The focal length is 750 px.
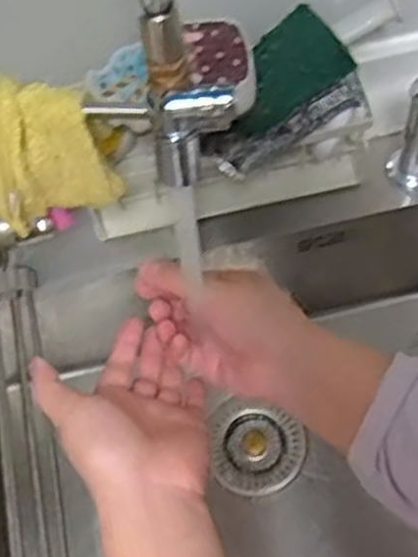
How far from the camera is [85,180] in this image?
0.492m

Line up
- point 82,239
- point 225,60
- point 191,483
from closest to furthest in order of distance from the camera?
1. point 191,483
2. point 225,60
3. point 82,239

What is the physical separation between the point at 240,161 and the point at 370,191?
0.161m

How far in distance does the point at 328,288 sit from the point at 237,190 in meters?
0.264

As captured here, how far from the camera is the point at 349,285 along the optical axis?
0.875 metres

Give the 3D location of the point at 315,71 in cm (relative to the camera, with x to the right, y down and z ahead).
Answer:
(7.9, -15.2, 55.5)

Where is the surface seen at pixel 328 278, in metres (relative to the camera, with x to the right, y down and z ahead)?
(0.141, 0.001, 0.876)

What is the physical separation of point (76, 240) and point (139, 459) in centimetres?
31.1

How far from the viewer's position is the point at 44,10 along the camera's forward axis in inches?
22.52

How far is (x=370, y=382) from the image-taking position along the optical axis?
1.392 ft

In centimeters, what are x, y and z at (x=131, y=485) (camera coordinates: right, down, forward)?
(-4.0, 10.7, 38.5)

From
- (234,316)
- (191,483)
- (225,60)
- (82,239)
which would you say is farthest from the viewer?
(82,239)

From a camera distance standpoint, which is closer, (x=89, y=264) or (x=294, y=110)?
(x=294, y=110)

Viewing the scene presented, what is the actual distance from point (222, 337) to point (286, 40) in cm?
24.7

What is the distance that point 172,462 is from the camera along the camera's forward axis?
397 millimetres

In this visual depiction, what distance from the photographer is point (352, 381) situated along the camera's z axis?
1.386ft

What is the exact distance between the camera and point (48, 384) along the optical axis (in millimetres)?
443

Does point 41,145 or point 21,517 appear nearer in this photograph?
point 41,145

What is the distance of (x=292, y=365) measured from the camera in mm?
431

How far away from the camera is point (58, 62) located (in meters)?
0.593

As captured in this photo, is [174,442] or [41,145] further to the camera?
[41,145]

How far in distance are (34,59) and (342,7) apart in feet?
1.053

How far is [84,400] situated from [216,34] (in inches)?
11.92
